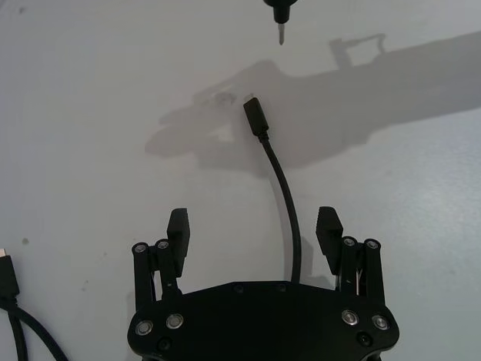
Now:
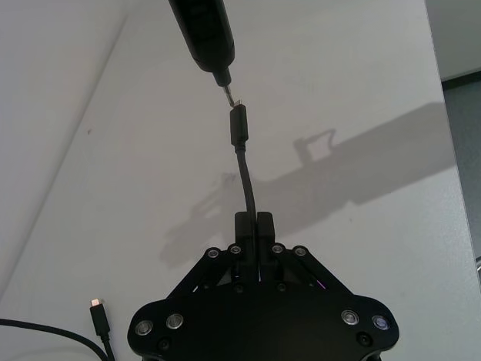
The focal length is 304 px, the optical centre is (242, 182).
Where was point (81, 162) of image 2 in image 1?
[16, 45]
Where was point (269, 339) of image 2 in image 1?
on the gripper
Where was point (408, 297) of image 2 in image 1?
[451, 269]
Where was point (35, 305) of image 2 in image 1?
out of view
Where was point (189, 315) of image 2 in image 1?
on the gripper
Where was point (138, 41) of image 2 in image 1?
out of view
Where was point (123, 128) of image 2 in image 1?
[84, 13]
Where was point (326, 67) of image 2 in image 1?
out of view
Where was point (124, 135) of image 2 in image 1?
[84, 21]
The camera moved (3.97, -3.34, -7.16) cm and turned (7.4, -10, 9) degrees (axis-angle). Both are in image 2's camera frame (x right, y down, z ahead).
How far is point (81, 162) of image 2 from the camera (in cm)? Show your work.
In image 1: (16, 45)
Lens distortion: small
With the camera's turn undone = (16, 45) rotated by (-7.4, 10, -9) degrees = (83, 129)
Disparity in y = 129 - 162 = -33 px
Pixels from centre = 129 - 182 = -53 px
Depth = (focal length * move down - pixels from centre * move ahead) / disparity = (304 * (-3.34) - (-53) * (-7.16)) / (-33) = (-1015.36 - 379.48) / (-33) = -1394.84 / (-33) = 42.3 cm
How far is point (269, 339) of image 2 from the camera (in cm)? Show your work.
In image 1: it moves with the camera, so can't triangulate
Depth by eye ~ 9.2 cm
